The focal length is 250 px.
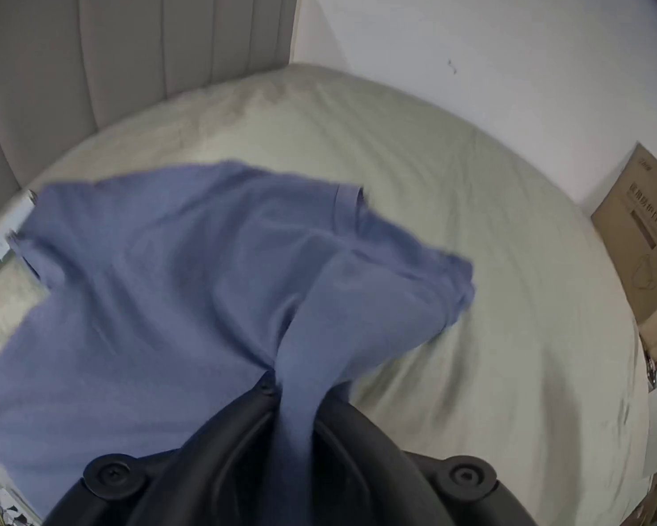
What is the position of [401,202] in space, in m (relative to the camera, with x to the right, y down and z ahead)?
(0.084, -0.068, 0.276)

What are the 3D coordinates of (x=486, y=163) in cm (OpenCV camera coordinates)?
(36.8, -22.3, 48.5)

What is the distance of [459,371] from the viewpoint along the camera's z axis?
6.71 inches

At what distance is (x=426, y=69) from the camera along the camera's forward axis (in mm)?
704

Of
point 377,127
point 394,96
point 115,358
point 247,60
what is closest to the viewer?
point 115,358

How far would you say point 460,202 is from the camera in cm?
31.8

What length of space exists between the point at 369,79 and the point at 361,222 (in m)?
0.875

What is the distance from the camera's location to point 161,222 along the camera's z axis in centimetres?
14.9

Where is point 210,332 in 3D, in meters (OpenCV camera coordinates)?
(-0.066, 0.040, 0.128)

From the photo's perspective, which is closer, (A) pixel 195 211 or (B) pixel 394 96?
(A) pixel 195 211

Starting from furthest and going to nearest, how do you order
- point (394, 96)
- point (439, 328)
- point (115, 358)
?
point (394, 96) > point (439, 328) > point (115, 358)

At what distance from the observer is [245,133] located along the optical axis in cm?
30.0

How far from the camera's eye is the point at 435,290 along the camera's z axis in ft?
0.627

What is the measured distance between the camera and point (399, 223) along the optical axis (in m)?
0.251

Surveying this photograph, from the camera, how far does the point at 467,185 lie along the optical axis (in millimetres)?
364

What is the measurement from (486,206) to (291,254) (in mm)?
331

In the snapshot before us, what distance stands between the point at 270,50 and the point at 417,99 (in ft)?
1.700

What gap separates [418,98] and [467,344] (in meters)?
0.904

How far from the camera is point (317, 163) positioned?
284 mm

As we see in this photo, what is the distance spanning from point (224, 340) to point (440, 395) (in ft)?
0.499

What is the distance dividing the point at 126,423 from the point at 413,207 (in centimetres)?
31.5

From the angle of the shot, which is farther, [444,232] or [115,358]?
[444,232]
